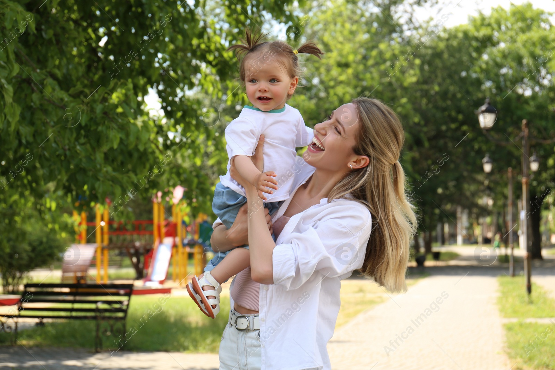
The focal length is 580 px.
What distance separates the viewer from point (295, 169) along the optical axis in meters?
2.54

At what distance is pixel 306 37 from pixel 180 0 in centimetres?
1807

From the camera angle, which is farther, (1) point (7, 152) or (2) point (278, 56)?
(1) point (7, 152)

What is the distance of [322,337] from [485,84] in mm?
30049

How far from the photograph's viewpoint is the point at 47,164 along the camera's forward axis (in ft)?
16.8

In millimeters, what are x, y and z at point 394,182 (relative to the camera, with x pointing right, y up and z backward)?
(506, 11, -2531)

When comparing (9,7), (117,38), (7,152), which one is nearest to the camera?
(9,7)

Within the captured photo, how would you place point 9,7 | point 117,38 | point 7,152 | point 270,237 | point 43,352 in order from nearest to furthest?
point 270,237 < point 9,7 < point 7,152 < point 117,38 < point 43,352

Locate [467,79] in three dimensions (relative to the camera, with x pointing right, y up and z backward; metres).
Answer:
(9.05, 5.02, -27.83)

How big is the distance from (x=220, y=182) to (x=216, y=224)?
0.22m

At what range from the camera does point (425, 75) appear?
26.2m

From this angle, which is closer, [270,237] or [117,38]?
[270,237]

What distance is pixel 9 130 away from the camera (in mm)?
4512

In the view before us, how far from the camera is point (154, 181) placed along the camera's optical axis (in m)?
7.46

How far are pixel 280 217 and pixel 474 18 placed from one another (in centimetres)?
3483

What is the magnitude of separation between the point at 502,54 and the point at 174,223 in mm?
20516

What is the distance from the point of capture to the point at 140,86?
277 inches

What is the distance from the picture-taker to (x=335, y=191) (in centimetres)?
235

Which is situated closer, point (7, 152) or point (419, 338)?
point (7, 152)

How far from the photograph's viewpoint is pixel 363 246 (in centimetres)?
232

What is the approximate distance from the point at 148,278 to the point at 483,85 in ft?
66.4

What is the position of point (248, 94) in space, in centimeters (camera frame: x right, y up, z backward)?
(-12, 38, -244)

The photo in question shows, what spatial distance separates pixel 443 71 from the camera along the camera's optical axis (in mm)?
26500
